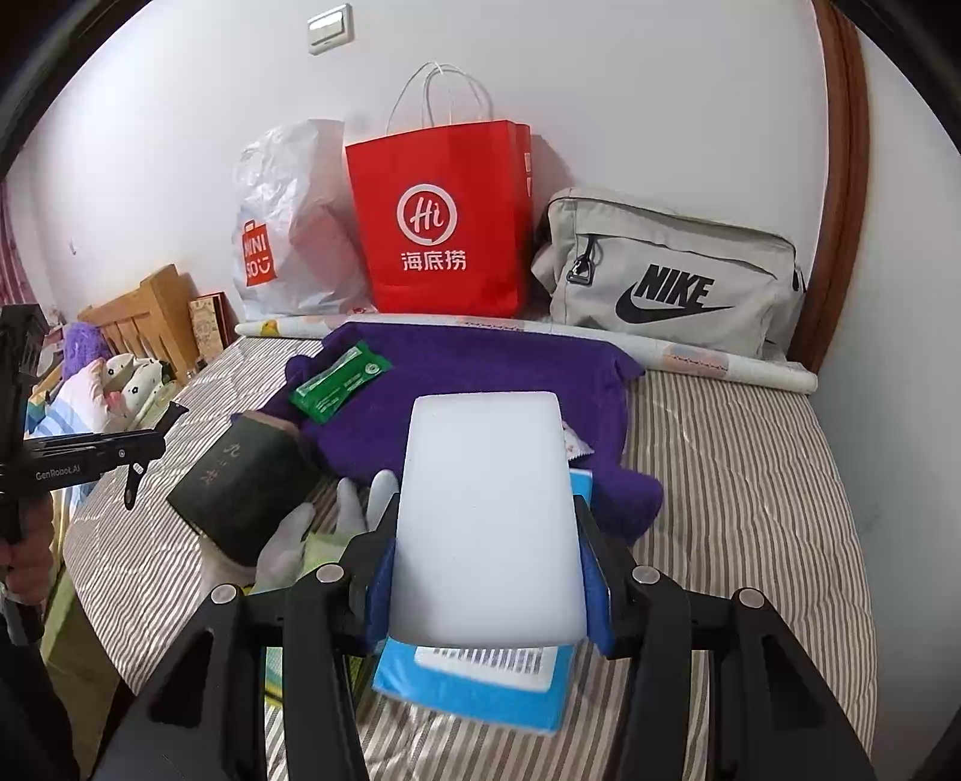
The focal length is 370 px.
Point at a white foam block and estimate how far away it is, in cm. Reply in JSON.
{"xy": [488, 554], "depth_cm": 9.2}
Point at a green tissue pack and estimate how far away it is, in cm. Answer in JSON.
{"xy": [322, 394], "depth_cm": 37.1}
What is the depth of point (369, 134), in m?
0.452
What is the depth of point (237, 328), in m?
0.539
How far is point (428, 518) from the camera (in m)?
0.099
